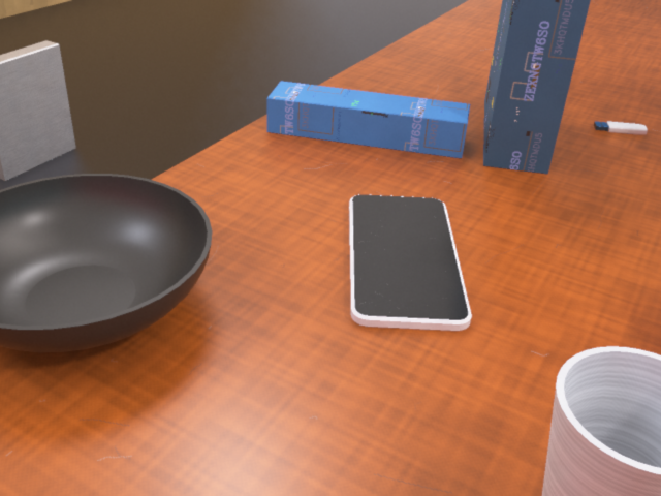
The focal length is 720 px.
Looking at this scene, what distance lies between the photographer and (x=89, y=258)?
0.484m

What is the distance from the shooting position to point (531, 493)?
13.71 inches

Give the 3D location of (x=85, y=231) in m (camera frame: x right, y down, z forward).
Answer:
(-0.171, -0.011, 0.495)

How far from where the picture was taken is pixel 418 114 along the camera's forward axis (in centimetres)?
64.1

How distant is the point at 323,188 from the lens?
1.941 feet

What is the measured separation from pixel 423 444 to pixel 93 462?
0.166 metres

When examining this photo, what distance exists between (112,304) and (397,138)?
316 millimetres

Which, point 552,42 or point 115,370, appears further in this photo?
point 552,42

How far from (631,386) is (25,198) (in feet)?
1.277

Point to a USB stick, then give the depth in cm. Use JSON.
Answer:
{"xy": [621, 127], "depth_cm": 70.9}

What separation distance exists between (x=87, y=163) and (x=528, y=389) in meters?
2.298

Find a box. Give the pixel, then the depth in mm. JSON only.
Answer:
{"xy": [369, 119], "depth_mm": 647}

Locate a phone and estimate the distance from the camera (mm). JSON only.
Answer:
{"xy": [405, 265], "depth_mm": 490}

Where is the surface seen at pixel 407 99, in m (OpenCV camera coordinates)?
(0.072, -0.138, 0.668)

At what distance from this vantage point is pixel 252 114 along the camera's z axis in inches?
113.53

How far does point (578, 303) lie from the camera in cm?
47.8

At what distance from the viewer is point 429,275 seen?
1.580ft

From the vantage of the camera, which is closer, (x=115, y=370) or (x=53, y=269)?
(x=115, y=370)

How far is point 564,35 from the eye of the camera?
0.566 metres

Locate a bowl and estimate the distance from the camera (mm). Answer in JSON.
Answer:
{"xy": [65, 260], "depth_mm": 481}

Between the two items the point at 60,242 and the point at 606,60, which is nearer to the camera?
the point at 60,242
